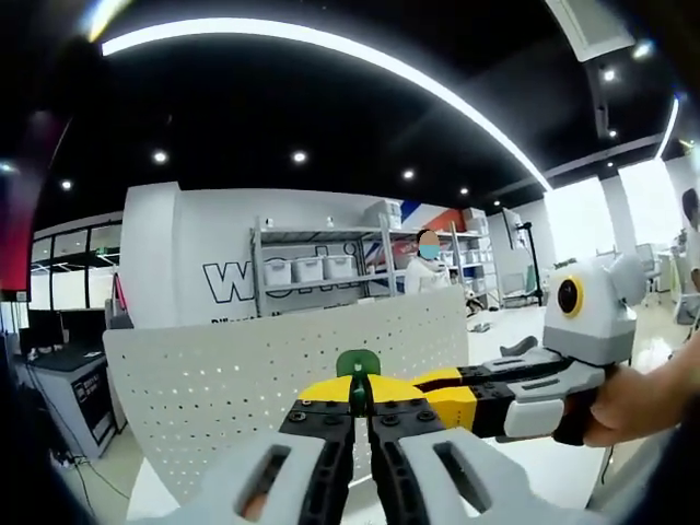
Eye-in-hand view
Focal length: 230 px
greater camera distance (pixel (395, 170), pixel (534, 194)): pixel (534, 194)
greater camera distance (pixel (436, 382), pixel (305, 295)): pixel (305, 295)
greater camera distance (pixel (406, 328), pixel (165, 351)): pixel (406, 328)
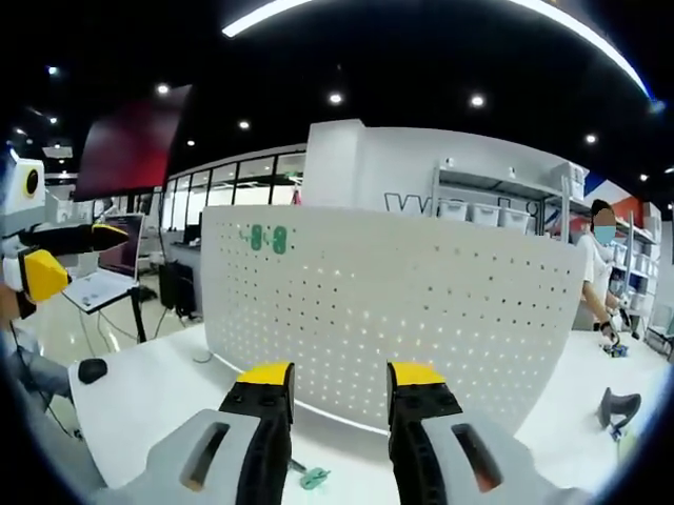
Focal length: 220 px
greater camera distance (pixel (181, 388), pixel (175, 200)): pixel (175, 200)
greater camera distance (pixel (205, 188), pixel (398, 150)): pixel (205, 188)
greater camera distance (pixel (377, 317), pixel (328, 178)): pixel (328, 178)
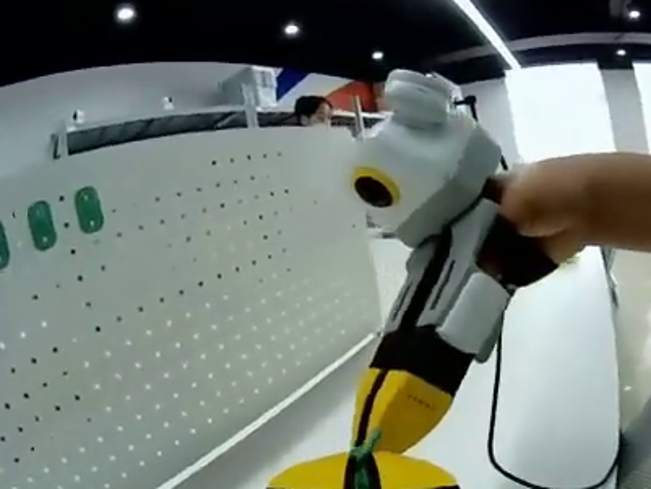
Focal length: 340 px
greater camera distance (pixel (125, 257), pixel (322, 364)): pixel (322, 364)
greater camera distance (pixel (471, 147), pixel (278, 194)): pixel (278, 194)
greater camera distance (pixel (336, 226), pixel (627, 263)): pixel (627, 263)
